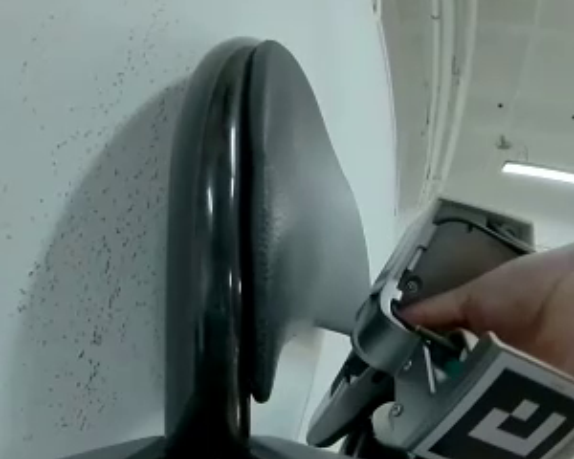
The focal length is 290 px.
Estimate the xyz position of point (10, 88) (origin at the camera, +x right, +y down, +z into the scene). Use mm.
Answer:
(-78, -50, 62)

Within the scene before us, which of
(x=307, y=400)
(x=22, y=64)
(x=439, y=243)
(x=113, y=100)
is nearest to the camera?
(x=22, y=64)

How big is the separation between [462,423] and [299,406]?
0.34 metres

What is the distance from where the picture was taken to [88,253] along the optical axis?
0.291 ft

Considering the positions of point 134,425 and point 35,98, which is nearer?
point 35,98

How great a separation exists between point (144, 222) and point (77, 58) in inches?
2.77

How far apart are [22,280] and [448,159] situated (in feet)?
12.47

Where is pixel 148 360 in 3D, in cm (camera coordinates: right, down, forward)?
(-6.3, 6.1, 11.4)

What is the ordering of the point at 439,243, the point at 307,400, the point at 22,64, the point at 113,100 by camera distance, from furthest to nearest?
the point at 307,400 → the point at 439,243 → the point at 113,100 → the point at 22,64

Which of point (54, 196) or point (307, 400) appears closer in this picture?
point (54, 196)

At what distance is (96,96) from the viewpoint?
0.302ft

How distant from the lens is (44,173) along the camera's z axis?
0.07m

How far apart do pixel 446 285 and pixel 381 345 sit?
4.6cm

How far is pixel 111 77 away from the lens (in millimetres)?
98

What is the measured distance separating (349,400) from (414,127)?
3.90 metres

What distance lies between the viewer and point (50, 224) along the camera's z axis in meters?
0.07

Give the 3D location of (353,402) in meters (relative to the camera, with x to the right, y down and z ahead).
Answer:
(0.045, 0.102, 0.160)

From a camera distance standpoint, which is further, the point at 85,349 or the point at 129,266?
the point at 129,266

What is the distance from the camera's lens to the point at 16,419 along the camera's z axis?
0.05 meters

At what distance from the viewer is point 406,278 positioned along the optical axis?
0.16m

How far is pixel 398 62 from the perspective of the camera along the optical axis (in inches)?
112.82

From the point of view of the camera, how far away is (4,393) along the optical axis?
0.172 feet

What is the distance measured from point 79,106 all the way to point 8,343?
86mm
